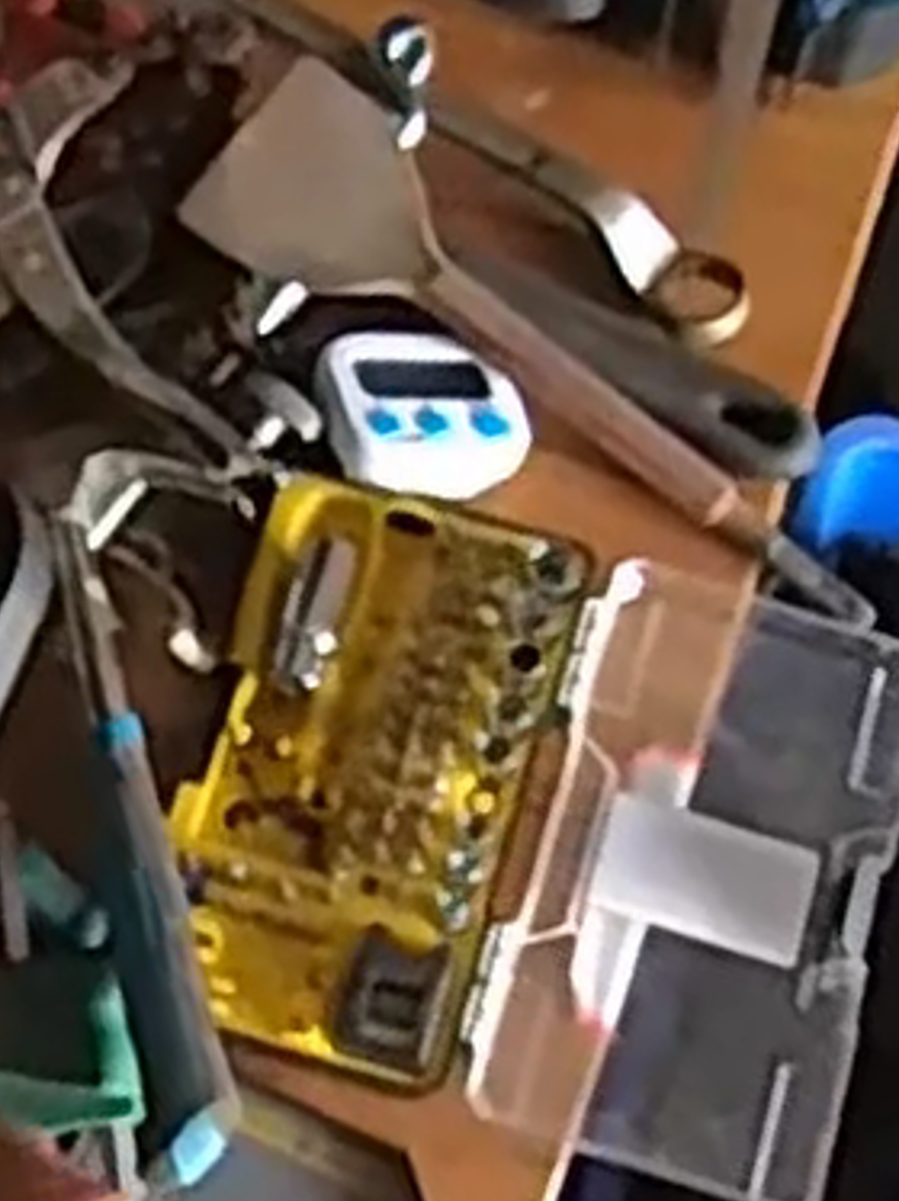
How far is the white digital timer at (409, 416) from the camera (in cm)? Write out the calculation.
Edge pixels: (321, 416), (528, 416)
Physical size ≈ 6.9 cm
Apparent size = 528 - 321 = 207 px
Focal length ≈ 2250 px
Distance from the camera = focal length · physical size / apparent size = 2250 · 6.9 / 207 = 75.0 cm
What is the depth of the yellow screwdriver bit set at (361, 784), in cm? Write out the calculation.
Edge pixels: (453, 510), (284, 1058)
Physical size ≈ 18.1 cm
Apparent size = √((453 - 284)² + (1058 - 510)²) = 573 px
Distance from the camera = focal length · physical size / apparent size = 2250 · 18.1 / 573 = 71.1 cm
